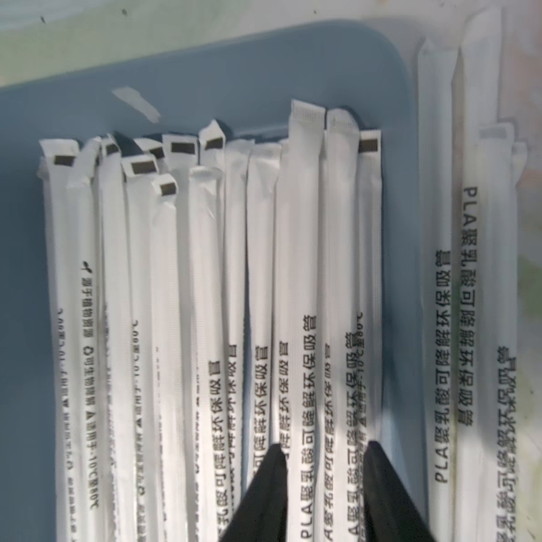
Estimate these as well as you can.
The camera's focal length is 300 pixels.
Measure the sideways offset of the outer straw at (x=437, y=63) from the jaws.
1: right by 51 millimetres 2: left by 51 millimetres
1: right by 51 millimetres
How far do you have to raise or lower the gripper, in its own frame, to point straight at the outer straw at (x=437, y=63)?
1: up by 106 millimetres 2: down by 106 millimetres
1: up by 106 millimetres
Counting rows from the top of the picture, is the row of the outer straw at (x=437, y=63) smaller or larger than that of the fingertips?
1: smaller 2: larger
1: smaller
